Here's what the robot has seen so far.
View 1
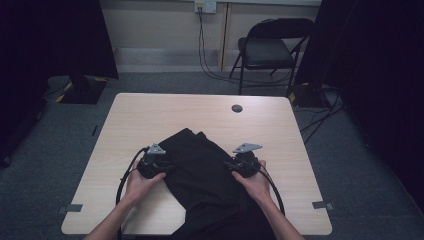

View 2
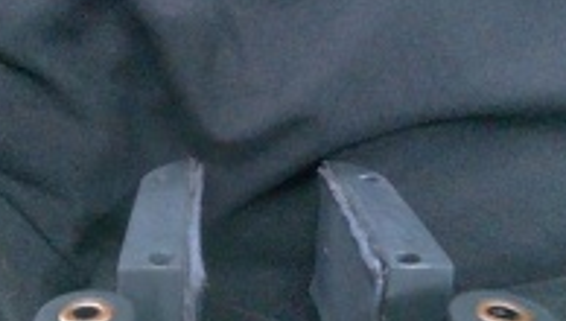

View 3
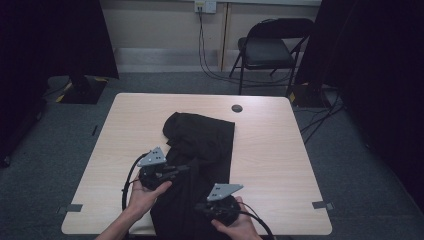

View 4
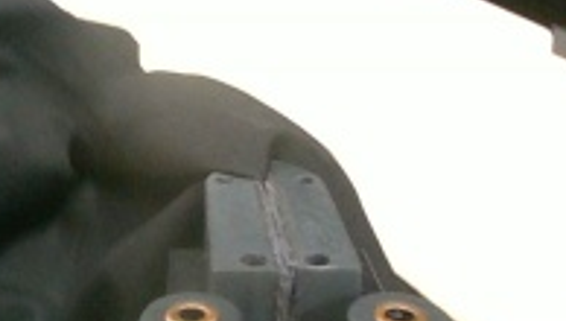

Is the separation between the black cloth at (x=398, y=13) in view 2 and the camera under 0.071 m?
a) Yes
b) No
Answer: b
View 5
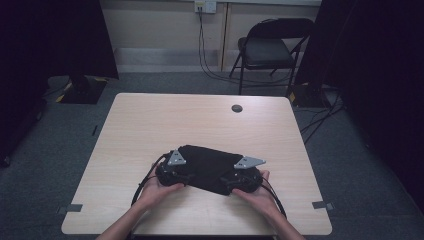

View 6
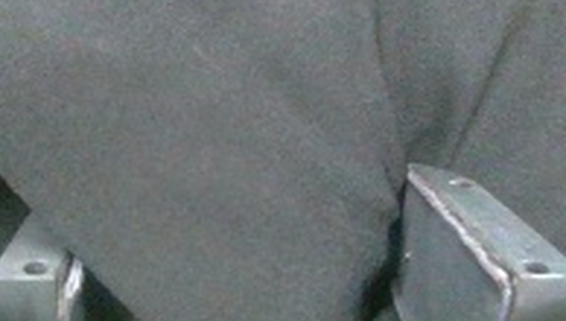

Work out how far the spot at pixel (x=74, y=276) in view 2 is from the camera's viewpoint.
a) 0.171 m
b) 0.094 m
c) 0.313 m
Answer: b
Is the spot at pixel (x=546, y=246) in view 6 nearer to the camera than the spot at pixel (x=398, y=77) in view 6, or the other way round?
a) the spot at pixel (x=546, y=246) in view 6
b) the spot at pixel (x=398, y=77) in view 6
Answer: a
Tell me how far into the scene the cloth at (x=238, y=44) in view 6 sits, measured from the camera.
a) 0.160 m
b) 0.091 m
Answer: b
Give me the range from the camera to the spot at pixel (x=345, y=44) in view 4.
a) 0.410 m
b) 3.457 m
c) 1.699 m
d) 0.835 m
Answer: a
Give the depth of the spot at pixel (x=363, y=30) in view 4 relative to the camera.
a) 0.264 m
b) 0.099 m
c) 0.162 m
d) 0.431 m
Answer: d
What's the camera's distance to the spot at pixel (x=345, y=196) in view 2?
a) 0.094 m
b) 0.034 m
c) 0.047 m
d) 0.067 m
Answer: a
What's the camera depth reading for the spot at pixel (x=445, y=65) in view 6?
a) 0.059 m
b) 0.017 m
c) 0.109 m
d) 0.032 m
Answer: c
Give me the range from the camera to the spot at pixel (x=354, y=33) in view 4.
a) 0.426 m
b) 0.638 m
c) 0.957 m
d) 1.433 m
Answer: a
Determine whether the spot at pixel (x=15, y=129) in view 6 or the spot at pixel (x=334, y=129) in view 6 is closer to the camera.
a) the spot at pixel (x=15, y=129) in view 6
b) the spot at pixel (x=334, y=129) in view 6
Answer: a
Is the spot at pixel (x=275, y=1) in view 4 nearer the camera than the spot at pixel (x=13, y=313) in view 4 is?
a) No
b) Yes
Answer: a
